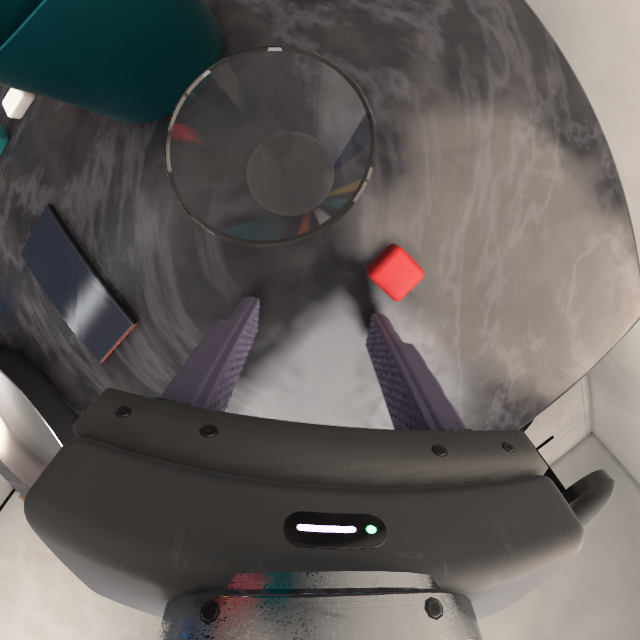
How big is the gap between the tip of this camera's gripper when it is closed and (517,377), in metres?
0.197

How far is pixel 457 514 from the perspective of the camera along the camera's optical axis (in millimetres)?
52

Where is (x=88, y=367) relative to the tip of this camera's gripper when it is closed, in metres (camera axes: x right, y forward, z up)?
(-0.212, 0.023, -0.043)

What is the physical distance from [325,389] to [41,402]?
0.915ft

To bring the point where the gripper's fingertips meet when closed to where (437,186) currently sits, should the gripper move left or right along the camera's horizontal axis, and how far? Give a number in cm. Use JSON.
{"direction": "right", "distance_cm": 8.3}

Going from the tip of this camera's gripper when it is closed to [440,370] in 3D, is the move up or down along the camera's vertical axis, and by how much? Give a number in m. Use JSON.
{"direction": "down", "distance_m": 0.040}

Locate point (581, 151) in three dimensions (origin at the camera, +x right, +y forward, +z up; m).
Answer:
(0.222, 0.168, 0.143)

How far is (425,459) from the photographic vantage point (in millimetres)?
69

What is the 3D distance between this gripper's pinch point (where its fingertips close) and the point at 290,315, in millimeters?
19

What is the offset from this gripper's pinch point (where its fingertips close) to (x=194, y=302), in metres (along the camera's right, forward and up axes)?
(-0.087, 0.004, 0.014)

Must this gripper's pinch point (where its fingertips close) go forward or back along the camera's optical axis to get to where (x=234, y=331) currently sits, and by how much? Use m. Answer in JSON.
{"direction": "back", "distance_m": 0.061}

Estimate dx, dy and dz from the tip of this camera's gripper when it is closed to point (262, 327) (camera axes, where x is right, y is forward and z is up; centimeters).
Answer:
(-3.7, 1.2, -0.4)

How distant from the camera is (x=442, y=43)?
0.145 meters

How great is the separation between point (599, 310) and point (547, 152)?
16.6 cm

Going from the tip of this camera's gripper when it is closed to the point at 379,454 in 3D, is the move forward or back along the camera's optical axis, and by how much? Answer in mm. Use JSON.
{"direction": "back", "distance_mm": 139}

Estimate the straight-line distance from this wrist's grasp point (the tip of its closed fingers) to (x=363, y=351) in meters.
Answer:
0.047

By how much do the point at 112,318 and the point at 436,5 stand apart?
346 millimetres

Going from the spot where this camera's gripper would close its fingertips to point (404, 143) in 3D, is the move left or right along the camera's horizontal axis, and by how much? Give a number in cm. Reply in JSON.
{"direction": "right", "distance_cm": 5.9}

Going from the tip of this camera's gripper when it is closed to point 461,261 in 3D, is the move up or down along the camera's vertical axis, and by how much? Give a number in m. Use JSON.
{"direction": "up", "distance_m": 0.043}

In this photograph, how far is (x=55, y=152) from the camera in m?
0.161
